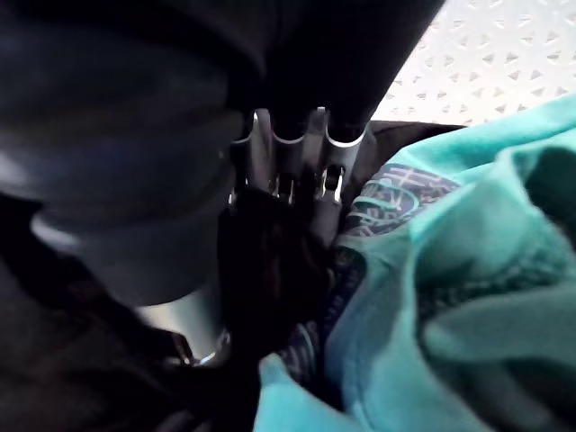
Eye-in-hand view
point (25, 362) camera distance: 7.8cm
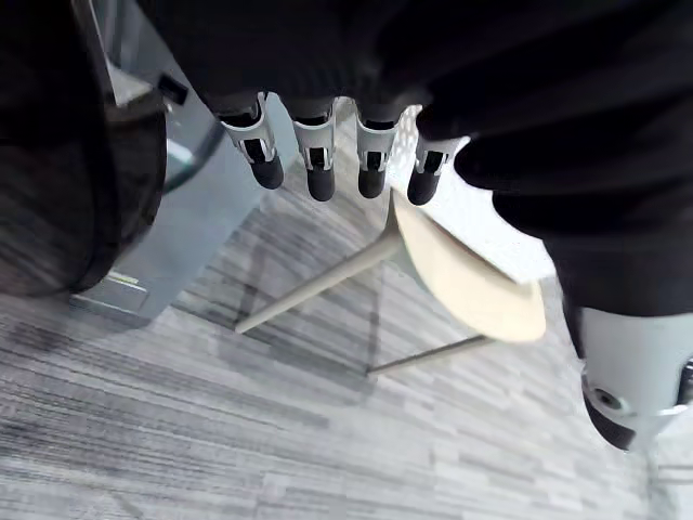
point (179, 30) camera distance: 6.1cm
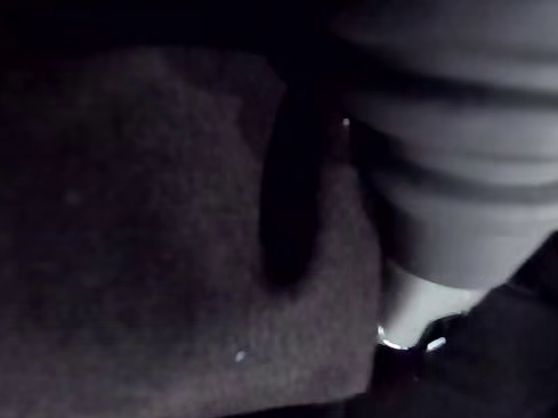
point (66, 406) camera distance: 5.3cm
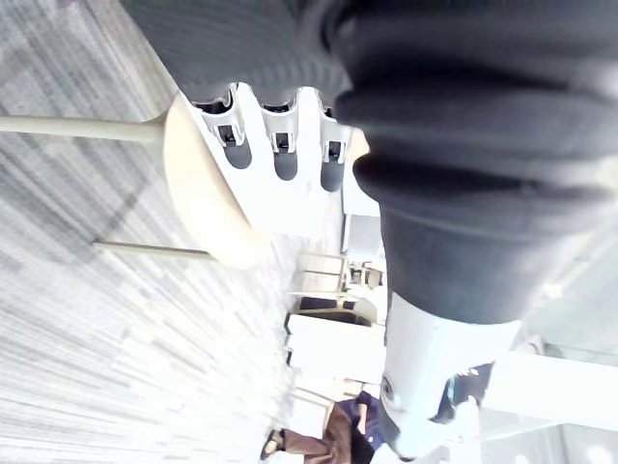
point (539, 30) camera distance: 5.6cm
